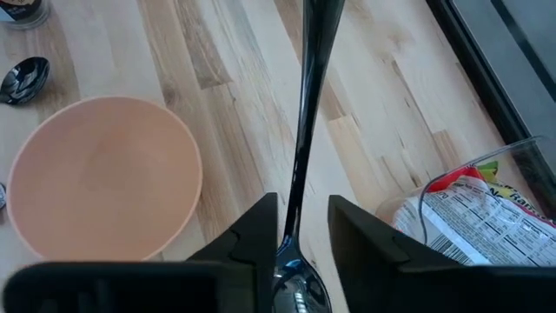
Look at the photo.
Compute the depth of pixel column 524, row 148 in camera coordinates. Give it in meters.

about 0.360 m

Which would the camera see as farther away: pixel column 18, row 212 or pixel column 327, row 129?

pixel column 327, row 129

Which is nearest the camera out of pixel column 499, row 20 and pixel column 119, row 59?

pixel column 119, row 59

